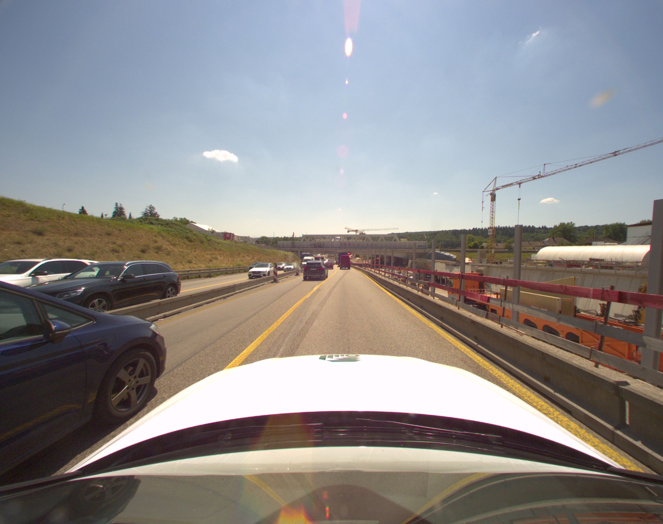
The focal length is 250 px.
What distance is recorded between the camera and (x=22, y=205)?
65.9 ft

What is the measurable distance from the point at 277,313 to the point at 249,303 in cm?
224

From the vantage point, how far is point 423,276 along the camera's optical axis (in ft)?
147

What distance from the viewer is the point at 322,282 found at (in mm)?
17852

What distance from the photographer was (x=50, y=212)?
21.7 m

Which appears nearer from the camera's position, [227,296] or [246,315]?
[246,315]

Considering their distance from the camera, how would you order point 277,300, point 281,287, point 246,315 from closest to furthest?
point 246,315 → point 277,300 → point 281,287

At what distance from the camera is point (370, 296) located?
34.7 feet

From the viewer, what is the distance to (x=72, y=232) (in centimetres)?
2125

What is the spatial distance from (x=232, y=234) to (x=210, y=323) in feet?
229

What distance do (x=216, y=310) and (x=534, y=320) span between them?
1712cm

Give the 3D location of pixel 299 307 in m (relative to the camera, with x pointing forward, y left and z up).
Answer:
(8.18, 1.19, -1.53)

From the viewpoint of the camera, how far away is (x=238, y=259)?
4726cm

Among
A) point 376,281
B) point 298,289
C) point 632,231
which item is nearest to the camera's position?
point 298,289

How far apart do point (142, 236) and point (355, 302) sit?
32.0 m

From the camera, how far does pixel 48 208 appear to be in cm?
2357

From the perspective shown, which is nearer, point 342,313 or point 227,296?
point 342,313

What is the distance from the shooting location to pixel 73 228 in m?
21.8

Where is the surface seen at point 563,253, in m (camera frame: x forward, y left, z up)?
(66.59, -60.92, 1.85)

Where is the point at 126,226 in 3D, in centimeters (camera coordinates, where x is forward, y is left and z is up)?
(2920, 2461, 391)

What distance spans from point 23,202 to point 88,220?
4.39 metres

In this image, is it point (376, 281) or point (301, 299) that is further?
point (376, 281)

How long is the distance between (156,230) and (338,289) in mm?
32293
